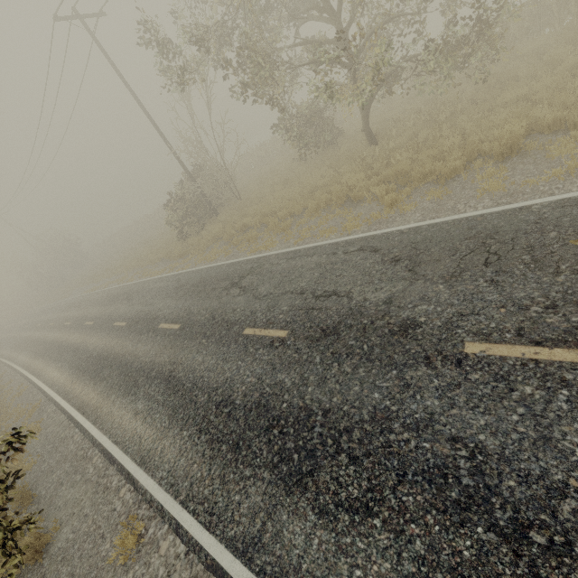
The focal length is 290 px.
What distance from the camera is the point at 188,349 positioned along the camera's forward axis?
8.38 m

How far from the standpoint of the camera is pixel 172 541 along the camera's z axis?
4602 mm

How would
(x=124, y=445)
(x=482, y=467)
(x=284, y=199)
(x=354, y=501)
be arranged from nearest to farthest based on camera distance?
(x=482, y=467)
(x=354, y=501)
(x=124, y=445)
(x=284, y=199)

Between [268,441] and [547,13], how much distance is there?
19.9 meters

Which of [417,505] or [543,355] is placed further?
[543,355]

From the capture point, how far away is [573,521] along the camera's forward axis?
8.29ft

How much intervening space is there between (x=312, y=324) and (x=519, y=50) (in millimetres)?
14626

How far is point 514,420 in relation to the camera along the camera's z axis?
3.23 m

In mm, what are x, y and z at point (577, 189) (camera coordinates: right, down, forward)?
(5429, -1878, 5438)

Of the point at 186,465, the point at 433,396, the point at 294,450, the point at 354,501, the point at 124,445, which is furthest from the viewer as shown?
the point at 124,445

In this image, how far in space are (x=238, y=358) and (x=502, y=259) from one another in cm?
557

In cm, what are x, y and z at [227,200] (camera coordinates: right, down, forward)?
(-457, -657, 2136)

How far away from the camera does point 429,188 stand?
8.38m

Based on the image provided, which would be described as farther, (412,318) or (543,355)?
(412,318)

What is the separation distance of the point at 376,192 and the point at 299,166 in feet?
29.0

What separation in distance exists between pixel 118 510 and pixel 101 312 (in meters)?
14.2

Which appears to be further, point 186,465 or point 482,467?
point 186,465

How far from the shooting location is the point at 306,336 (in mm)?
6062

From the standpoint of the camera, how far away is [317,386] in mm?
5004

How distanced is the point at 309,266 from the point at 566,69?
1076cm

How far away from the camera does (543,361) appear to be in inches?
137

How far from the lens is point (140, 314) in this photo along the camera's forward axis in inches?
513
